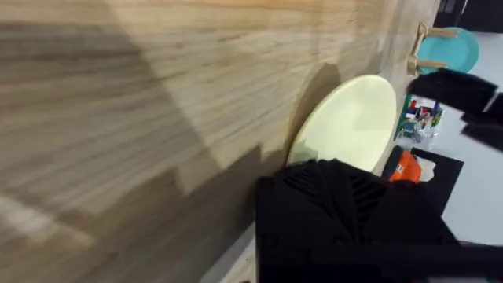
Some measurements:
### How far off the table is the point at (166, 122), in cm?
0.0 centimeters

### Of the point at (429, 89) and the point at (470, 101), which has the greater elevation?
the point at (470, 101)

